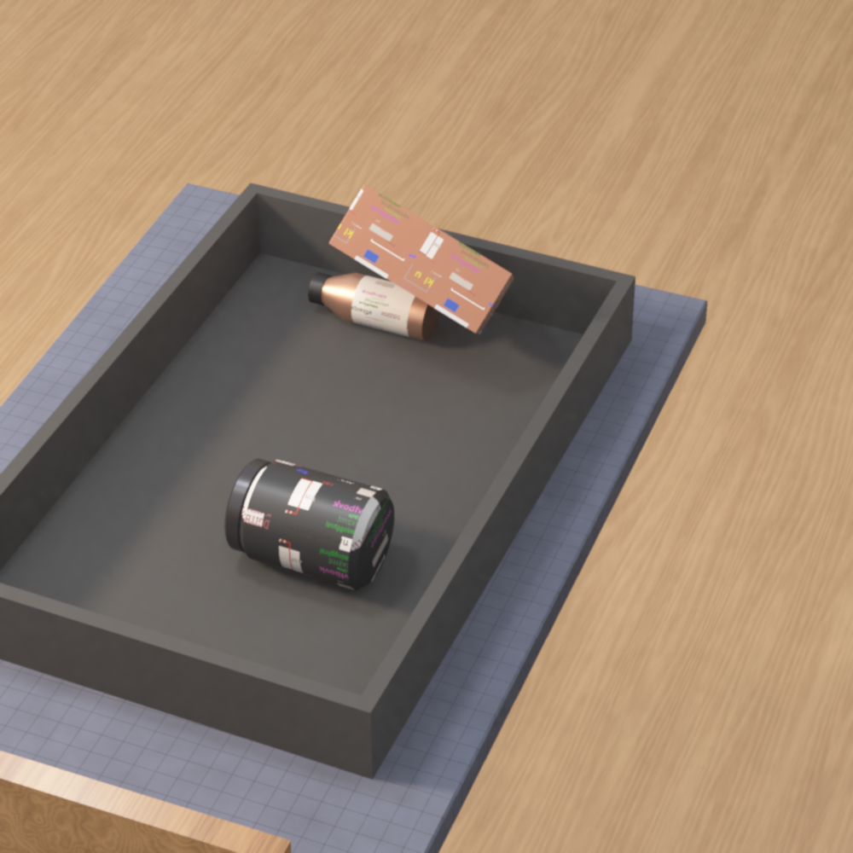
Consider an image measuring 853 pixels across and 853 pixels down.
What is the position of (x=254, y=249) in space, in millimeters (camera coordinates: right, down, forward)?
(-170, -175, 2358)

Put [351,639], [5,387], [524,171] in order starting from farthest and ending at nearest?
[524,171], [5,387], [351,639]

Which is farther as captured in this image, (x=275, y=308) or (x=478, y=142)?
(x=478, y=142)

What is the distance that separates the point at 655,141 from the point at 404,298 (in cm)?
201.8

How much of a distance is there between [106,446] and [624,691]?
1.20 m

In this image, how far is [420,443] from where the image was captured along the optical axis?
2149mm

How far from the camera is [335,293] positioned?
2263 millimetres

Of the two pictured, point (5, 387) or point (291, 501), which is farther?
point (5, 387)

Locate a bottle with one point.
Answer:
[374, 304]

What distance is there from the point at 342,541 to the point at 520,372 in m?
0.35

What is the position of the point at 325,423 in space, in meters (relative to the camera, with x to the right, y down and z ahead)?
(-0.092, -0.003, 2.171)

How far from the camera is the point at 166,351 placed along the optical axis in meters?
2.23

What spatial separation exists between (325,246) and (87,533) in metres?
0.43

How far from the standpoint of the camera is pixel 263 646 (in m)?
1.95

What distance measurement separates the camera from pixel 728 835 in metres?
2.98

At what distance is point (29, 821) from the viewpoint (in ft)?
4.89

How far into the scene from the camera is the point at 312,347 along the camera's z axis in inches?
88.85

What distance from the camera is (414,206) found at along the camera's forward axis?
158.60 inches
